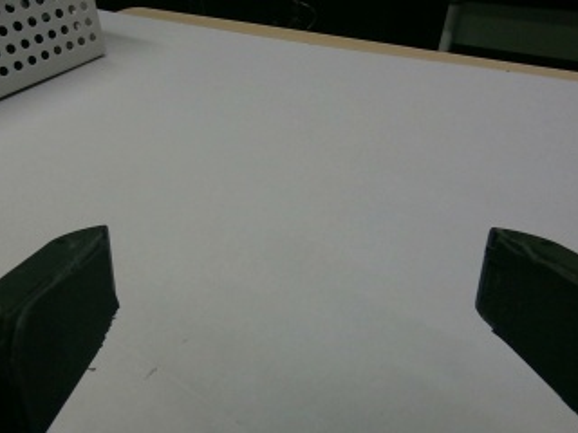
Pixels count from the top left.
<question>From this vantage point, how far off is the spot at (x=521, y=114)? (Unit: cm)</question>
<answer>Along the camera's viewing axis, the spot at (x=521, y=114) is 31.3 cm out.</answer>
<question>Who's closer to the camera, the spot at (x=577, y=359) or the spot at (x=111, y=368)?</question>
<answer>In the depth comparison of the spot at (x=577, y=359) and the spot at (x=111, y=368), the closer one is the spot at (x=577, y=359).</answer>
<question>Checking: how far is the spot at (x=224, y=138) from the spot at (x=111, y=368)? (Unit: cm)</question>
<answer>Measured point to point, the spot at (x=224, y=138) and the spot at (x=111, y=368) are 18.4 cm apart.</answer>
